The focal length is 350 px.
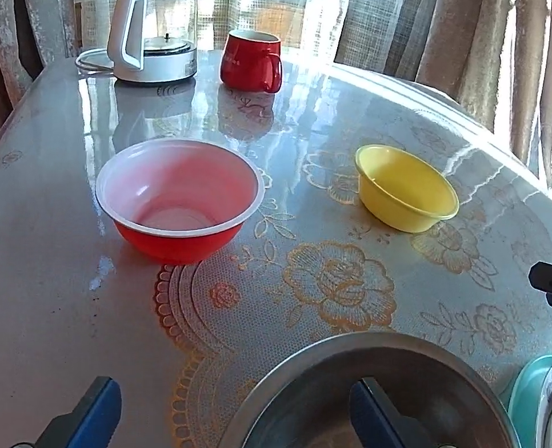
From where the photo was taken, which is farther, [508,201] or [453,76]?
[453,76]

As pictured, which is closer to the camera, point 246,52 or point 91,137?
point 91,137

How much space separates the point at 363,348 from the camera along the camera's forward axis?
161 millimetres

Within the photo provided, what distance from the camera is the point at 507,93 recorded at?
82.7 centimetres

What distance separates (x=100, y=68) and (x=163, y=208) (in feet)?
1.299

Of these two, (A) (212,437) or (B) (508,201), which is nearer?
(A) (212,437)

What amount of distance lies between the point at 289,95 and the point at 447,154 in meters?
0.264

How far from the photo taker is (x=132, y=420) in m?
0.155

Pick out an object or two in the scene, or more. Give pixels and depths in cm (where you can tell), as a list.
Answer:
- glass kettle [154,35]
- red mug [251,60]: 45.9 cm
- yellow bowl [406,194]
- round table [37,286]: 20.0 cm
- red bowl [180,200]: 27.8 cm

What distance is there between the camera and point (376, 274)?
0.276 metres

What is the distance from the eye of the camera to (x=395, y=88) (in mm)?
719

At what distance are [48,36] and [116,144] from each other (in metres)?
0.606

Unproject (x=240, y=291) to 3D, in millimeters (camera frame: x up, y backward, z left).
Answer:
(-46, -235, 24)

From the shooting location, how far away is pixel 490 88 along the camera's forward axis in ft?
2.766

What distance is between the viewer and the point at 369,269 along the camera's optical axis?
0.914ft

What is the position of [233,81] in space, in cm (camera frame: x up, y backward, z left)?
(21.2, -48.7, 5.7)

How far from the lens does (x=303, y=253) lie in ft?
0.900

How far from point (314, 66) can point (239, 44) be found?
0.285m
